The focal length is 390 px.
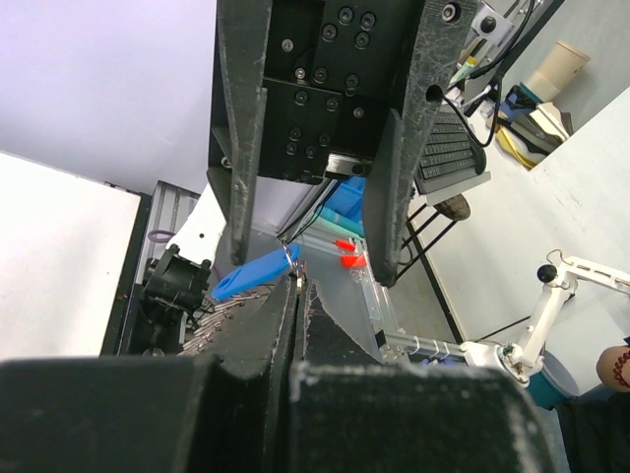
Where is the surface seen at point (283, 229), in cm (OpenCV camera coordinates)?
(-6.6, -2.7, 89.2)

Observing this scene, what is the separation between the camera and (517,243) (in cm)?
230.2

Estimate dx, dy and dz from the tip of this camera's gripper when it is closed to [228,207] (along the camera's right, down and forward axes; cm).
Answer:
(-3.2, -3.2, 2.2)

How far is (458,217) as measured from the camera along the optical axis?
2032 millimetres

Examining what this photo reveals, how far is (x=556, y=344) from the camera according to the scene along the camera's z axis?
197.3cm

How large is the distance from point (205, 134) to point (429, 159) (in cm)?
41.5

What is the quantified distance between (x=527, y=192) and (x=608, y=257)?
2.008 feet

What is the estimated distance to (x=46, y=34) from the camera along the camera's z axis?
575mm

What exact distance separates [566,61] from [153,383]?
10.142 feet

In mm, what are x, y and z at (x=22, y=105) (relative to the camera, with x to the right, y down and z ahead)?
(-490, -227, 644)

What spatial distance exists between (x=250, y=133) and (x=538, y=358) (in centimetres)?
97.6

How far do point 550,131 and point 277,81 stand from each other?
268.6cm

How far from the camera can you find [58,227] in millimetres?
615

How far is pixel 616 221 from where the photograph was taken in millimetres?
1879

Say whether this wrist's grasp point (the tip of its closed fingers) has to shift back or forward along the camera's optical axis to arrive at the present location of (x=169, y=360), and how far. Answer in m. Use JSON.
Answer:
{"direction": "back", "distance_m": 0.116}

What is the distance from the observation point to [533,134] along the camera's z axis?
2354mm

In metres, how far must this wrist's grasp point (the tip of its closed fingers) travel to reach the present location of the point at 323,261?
0.781

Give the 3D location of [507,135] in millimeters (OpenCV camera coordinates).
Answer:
(1265, -684, 2498)

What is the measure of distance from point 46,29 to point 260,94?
2.051 feet

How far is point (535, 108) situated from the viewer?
2485 mm

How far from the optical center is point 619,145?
1.953 m

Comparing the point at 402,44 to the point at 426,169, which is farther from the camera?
the point at 426,169

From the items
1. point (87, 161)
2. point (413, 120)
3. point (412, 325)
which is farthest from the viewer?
point (412, 325)

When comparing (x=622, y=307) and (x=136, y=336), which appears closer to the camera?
(x=136, y=336)

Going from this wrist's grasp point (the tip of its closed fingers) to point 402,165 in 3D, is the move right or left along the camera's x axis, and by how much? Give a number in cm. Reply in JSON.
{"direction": "right", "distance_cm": 4.0}

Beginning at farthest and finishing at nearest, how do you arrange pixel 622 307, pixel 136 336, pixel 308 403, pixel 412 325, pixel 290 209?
pixel 412 325 > pixel 622 307 > pixel 290 209 > pixel 136 336 > pixel 308 403

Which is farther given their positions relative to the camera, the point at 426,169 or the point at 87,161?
the point at 87,161
